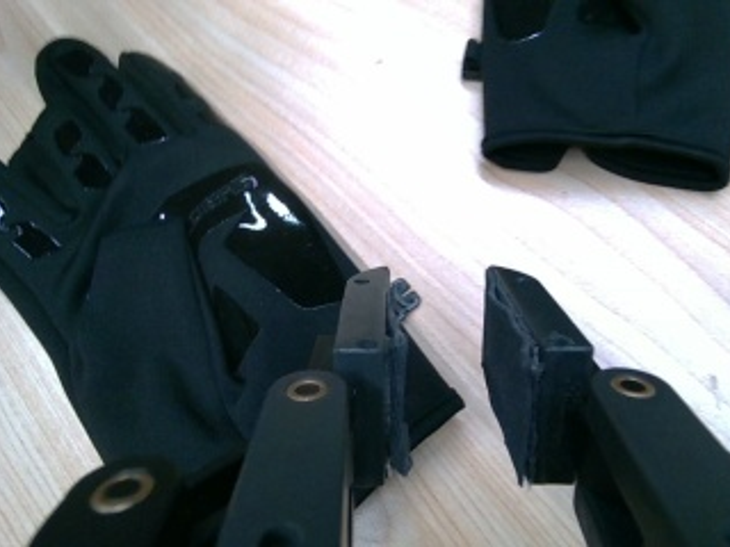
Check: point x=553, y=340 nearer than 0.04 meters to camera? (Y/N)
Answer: N
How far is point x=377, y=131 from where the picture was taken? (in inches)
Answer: Approximately 7.5 inches.
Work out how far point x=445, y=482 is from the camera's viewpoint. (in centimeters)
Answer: Depth: 14.7 centimeters.
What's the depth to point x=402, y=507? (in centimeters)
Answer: Its depth is about 14.6 centimeters.
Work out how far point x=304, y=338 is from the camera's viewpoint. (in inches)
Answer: 5.6 inches, roughly.
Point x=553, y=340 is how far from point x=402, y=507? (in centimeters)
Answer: Roughly 9.7 centimeters in a straight line.
